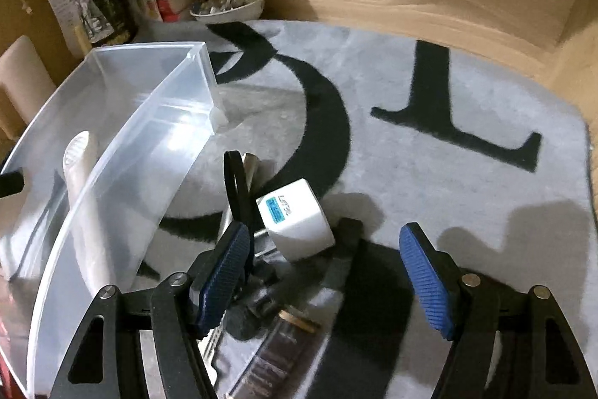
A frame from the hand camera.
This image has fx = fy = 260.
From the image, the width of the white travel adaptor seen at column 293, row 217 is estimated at 2.9 centimetres.
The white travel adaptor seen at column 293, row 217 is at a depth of 12.4 centimetres.
